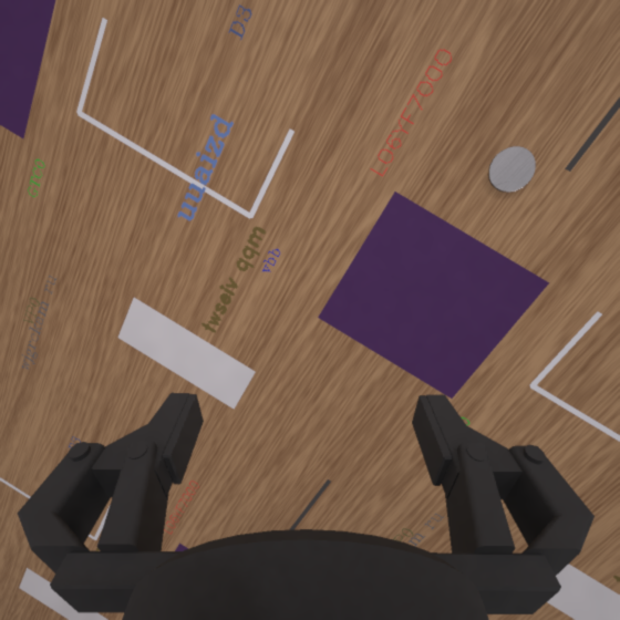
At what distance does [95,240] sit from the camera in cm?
19.8

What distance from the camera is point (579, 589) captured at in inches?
7.88

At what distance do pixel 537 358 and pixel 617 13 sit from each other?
159 mm

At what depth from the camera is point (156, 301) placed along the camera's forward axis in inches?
7.93

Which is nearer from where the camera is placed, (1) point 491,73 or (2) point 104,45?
(1) point 491,73

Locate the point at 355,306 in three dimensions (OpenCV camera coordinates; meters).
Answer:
(0.027, -0.002, 0.181)

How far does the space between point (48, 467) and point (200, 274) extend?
0.223 meters

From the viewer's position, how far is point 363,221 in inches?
6.65

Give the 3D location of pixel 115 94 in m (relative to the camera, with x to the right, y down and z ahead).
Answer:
(-0.111, -0.123, 0.175)

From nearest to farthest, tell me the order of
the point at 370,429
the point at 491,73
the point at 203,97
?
1. the point at 491,73
2. the point at 203,97
3. the point at 370,429

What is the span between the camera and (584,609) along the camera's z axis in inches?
8.00

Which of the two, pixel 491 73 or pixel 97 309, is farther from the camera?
pixel 97 309

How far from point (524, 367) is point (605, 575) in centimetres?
15.3

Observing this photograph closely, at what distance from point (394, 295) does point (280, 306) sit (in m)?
0.068

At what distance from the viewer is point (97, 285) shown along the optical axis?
206mm

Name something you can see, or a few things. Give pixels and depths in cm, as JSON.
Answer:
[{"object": "coin", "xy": [512, 168], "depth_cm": 15.0}]

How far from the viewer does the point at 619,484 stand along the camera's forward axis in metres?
0.180

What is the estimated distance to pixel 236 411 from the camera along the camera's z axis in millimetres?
211
